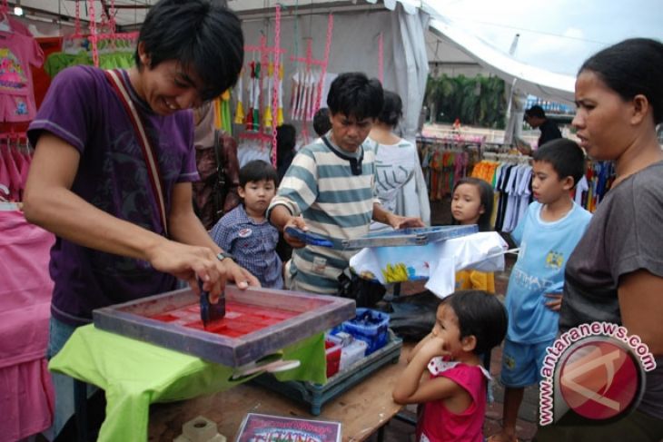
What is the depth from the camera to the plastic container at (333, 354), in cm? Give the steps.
Edges: (327, 335), (327, 378)
Real size across the line of sight: about 15.8 cm
Apparent size = 378 - 335 = 43 px
Focal length: about 470 px
Depth = focal length * real size / apparent size = 470 * 15.8 / 43 = 172.7 cm
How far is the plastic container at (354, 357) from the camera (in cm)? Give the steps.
Edges: (339, 363), (367, 344)
Real size across the line of sight: about 13.3 cm
Apparent size = sqrt((367 - 339)^2 + (363 - 344)^2) = 34 px
Depth = focal length * real size / apparent size = 470 * 13.3 / 34 = 183.9 cm
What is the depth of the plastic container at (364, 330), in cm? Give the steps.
Edges: (355, 311), (387, 342)
Real size across the line of sight: about 19.6 cm
Apparent size = sqrt((387 - 355)^2 + (342 - 311)^2) = 45 px
Depth = focal length * real size / apparent size = 470 * 19.6 / 45 = 204.7 cm
